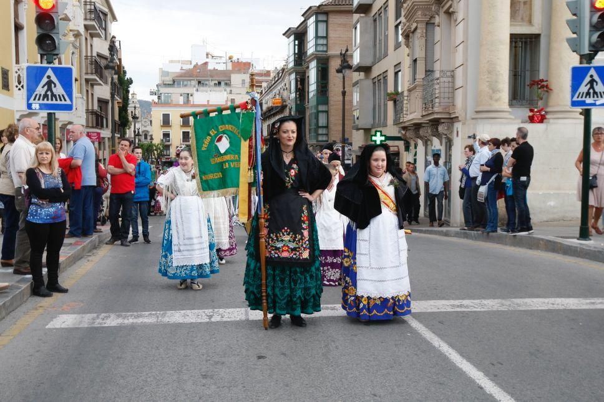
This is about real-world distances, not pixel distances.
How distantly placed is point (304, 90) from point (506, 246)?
5191 centimetres

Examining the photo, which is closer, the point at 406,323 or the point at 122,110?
the point at 406,323

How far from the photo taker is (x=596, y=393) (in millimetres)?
4477

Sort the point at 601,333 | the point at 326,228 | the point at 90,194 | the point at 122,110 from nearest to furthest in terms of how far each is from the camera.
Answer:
1. the point at 601,333
2. the point at 326,228
3. the point at 90,194
4. the point at 122,110

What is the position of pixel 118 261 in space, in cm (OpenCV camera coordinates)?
(-308, 101, 1117)

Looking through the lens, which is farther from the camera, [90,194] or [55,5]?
[90,194]

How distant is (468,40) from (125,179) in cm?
1138

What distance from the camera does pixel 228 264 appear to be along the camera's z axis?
1066 centimetres

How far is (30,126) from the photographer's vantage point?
8.65 m

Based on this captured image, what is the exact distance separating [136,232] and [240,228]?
570 cm

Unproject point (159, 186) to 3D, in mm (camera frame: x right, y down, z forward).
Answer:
(-1845, -190, 8594)

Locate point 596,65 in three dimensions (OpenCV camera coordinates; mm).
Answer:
(5019, -2300, 11305)

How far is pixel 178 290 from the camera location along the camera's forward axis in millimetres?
8422

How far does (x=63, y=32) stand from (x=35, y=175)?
3.42m

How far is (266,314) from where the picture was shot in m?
6.16

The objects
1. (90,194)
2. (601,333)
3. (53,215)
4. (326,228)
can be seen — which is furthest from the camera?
(90,194)

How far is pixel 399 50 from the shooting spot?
3072cm

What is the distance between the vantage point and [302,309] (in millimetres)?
6332

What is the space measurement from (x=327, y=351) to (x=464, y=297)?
2686 mm

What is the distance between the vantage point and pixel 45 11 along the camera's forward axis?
31.7 ft

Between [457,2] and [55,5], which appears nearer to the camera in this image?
[55,5]

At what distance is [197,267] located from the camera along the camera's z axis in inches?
334

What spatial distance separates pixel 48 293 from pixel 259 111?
136 inches
